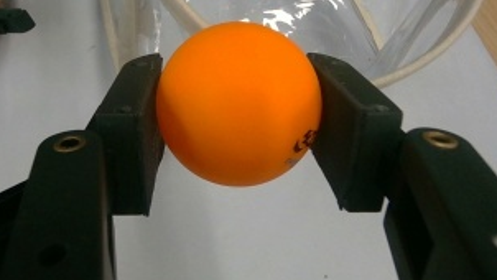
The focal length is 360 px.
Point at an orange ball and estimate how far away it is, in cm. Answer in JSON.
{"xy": [239, 88], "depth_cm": 8.4}
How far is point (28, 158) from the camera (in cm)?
32.8
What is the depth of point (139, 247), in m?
0.294
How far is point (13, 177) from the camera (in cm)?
32.3
